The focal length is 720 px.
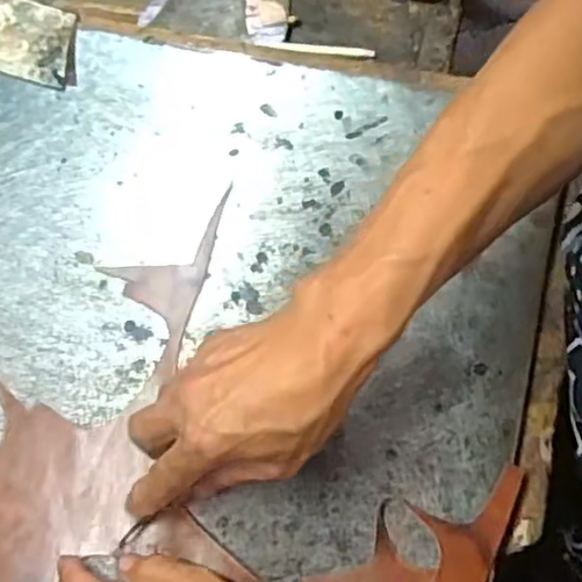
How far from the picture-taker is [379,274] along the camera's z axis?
1.146 feet

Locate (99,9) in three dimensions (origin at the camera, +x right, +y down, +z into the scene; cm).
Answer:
(-17.0, -25.0, 61.6)

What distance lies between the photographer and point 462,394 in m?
0.45

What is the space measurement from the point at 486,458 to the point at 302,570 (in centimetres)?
12.5

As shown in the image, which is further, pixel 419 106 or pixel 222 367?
pixel 419 106

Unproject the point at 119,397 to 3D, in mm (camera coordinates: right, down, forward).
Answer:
(-110, 68, 458)

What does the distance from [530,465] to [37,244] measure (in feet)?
1.16

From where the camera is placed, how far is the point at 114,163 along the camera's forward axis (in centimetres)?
52.6

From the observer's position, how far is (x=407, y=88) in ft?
1.76

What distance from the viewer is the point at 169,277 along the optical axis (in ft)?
1.60

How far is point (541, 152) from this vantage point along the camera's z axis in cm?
34.7

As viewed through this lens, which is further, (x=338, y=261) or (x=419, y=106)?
(x=419, y=106)

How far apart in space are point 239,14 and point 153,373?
1.070 ft

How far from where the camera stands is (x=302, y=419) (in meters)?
0.35

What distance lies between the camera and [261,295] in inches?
19.01

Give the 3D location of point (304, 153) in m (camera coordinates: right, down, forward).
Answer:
(0.010, -0.100, 0.520)

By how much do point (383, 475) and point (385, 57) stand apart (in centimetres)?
34.0

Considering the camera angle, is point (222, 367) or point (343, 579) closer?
point (222, 367)

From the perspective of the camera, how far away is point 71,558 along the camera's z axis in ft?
1.35

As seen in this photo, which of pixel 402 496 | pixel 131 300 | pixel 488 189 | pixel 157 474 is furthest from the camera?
pixel 131 300

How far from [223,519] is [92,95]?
336mm

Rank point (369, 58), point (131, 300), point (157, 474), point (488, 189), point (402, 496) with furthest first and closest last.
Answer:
point (369, 58) → point (131, 300) → point (402, 496) → point (157, 474) → point (488, 189)

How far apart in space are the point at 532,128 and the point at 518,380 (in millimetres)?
172
